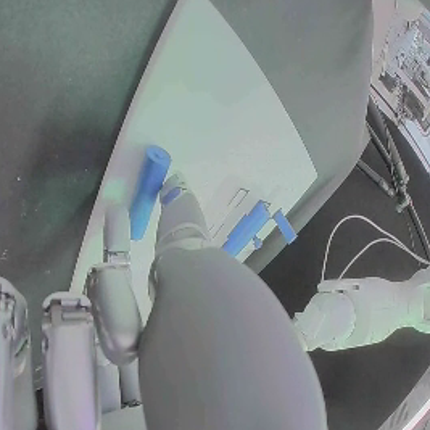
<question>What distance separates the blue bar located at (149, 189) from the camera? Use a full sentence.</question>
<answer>From the viewpoint of this photo, the blue bar located at (149, 189) is 113 millimeters away.</answer>
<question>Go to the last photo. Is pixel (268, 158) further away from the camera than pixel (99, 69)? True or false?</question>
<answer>true</answer>
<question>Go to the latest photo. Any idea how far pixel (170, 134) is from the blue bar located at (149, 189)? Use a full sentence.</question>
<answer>Going straight from pixel (170, 134) to the blue bar located at (149, 189) covers 29 millimeters.</answer>
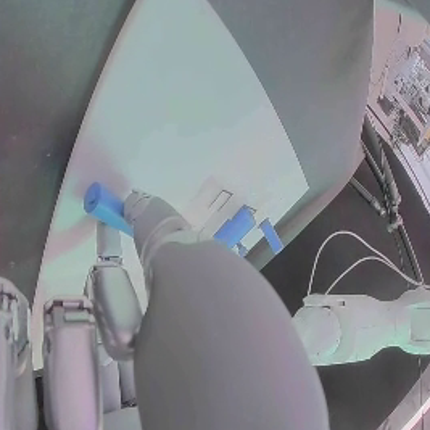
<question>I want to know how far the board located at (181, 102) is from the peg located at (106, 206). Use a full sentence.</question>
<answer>distance from the board located at (181, 102) to the peg located at (106, 206) is roughly 61 millimeters</answer>
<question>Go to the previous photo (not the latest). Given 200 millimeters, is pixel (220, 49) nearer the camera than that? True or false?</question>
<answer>true</answer>
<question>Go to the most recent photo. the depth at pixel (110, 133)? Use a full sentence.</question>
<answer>The estimated depth of pixel (110, 133) from the camera is 98 millimeters.</answer>
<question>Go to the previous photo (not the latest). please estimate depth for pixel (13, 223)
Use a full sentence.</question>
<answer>In camera coordinates, pixel (13, 223) has a depth of 80 millimeters.</answer>
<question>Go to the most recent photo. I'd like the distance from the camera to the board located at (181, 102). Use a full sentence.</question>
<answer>The distance between the camera and the board located at (181, 102) comes out to 115 millimeters.</answer>
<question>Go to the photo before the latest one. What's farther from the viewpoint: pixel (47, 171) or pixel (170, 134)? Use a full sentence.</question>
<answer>Measured from the camera, the farther of pixel (47, 171) and pixel (170, 134) is pixel (170, 134).</answer>
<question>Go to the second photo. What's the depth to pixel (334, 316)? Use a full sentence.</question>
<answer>The depth at pixel (334, 316) is 386 millimeters.</answer>
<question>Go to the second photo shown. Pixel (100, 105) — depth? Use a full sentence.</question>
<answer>The camera is separated from pixel (100, 105) by 86 millimeters.</answer>
